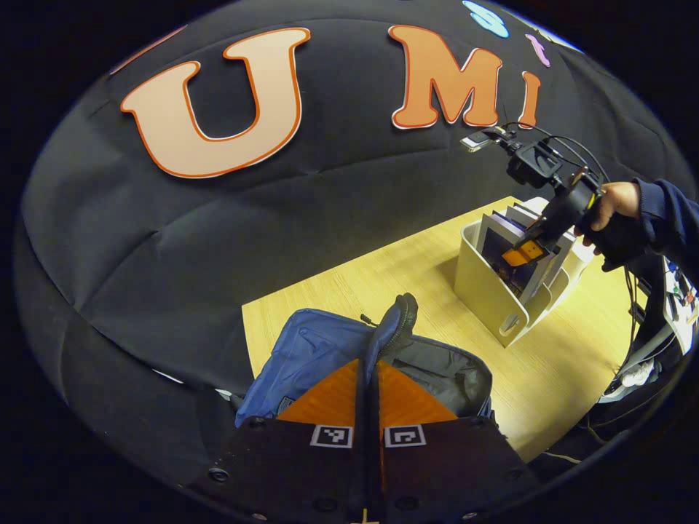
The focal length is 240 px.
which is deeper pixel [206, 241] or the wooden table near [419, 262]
the wooden table near [419, 262]

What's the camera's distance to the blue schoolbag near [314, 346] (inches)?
18 in

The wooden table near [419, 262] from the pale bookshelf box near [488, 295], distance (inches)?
10 in

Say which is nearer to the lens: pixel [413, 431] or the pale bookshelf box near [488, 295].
pixel [413, 431]

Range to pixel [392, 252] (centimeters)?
66 cm

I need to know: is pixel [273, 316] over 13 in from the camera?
yes

